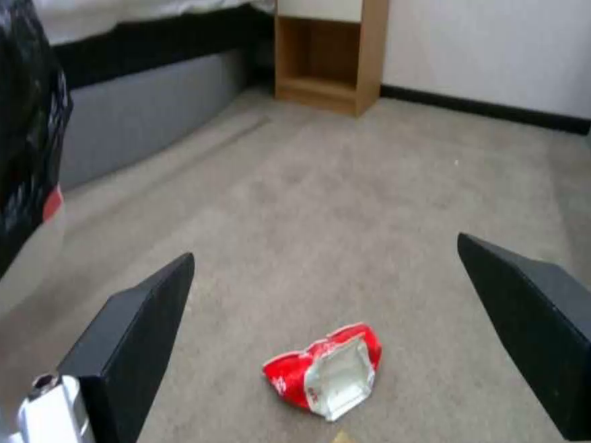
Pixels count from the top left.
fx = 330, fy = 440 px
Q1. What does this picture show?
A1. A gripper's two dark fingers are held over a beige carpet with a crumpled red and white piece of litter on it, with a bed and a wooden cabinet in the background.

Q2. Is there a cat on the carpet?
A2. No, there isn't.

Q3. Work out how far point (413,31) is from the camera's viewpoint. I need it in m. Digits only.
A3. 1.458

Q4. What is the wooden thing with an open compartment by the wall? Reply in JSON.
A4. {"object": "bedside cabinet"}

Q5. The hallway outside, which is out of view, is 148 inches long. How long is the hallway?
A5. 148 inches

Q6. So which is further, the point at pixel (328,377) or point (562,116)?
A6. point (562,116)

